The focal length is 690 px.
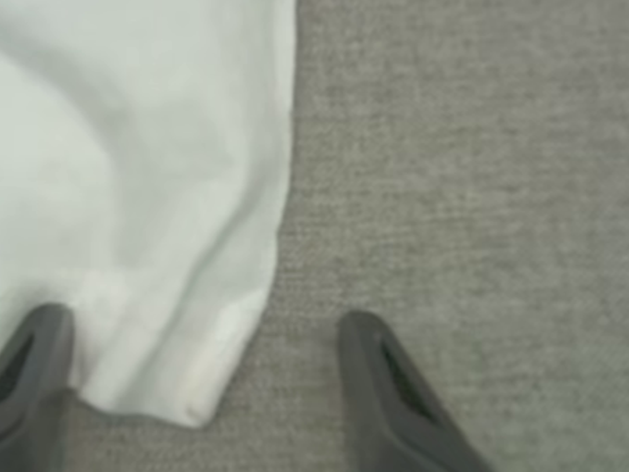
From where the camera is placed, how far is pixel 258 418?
0.093 meters

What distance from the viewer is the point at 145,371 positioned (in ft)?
0.306

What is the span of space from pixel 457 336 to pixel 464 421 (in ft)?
0.039

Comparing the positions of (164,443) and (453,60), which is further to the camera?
(453,60)

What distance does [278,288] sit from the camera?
3.95 inches

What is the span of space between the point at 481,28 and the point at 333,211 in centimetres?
4.2

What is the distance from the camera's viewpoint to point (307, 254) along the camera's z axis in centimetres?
10.2

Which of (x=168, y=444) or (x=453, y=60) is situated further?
(x=453, y=60)

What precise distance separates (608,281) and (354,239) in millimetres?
36

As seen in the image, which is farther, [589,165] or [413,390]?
[589,165]

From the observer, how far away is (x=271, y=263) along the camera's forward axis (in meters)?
0.101

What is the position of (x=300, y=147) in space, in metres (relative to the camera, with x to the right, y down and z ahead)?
(-0.002, -0.014, 0.109)

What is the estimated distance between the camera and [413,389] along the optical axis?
0.296ft

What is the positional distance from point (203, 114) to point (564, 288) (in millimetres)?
58

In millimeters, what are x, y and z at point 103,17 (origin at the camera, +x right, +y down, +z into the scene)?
(-31, -32, 99)

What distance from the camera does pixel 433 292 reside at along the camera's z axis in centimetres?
10.1

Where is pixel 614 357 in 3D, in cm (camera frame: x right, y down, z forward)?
(4.1, 1.7, 9.9)

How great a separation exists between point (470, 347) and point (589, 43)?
0.056 m

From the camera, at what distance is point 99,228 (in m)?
0.098

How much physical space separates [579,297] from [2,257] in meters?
0.084

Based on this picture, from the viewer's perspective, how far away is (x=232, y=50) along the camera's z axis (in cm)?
10.3
